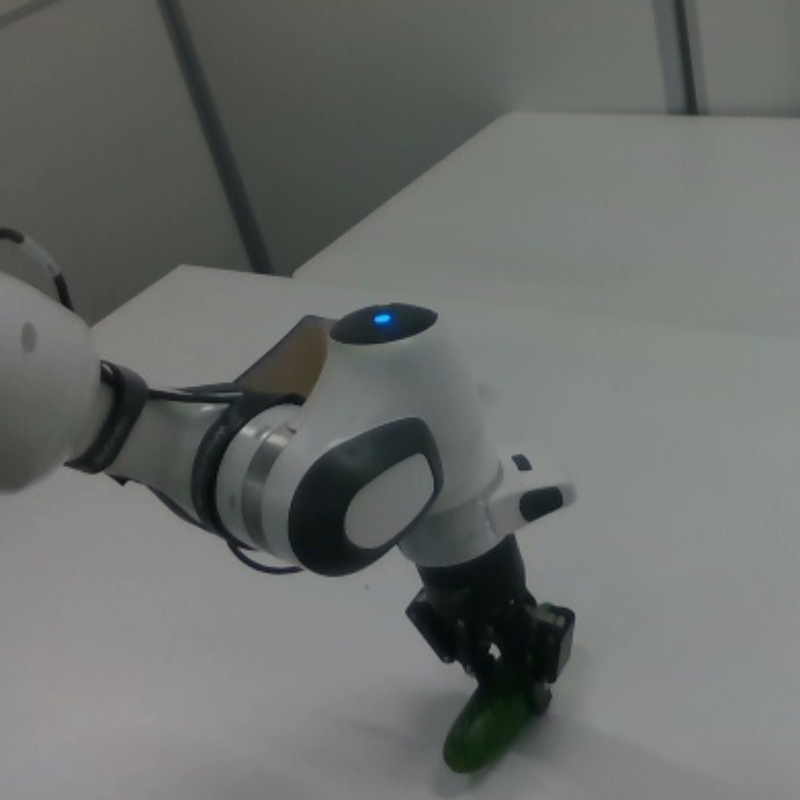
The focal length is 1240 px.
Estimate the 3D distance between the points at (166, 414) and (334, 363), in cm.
10.9
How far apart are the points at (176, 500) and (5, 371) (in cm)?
25.5
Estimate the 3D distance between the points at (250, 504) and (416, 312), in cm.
15.8
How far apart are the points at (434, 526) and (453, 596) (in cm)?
7.1
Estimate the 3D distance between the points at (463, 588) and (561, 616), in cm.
8.1
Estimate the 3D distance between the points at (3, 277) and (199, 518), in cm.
26.3
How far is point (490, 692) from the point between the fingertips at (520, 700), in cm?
2.5
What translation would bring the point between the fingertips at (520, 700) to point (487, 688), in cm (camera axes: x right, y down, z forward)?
-2.5, -1.1, -0.6
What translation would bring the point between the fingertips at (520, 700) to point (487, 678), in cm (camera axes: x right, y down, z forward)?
-2.5, -2.0, -0.7
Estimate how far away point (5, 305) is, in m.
0.565
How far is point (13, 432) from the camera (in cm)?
56.6
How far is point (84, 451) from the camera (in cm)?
72.6
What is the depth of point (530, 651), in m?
0.953
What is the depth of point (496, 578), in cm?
87.7
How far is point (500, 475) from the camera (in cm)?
86.0
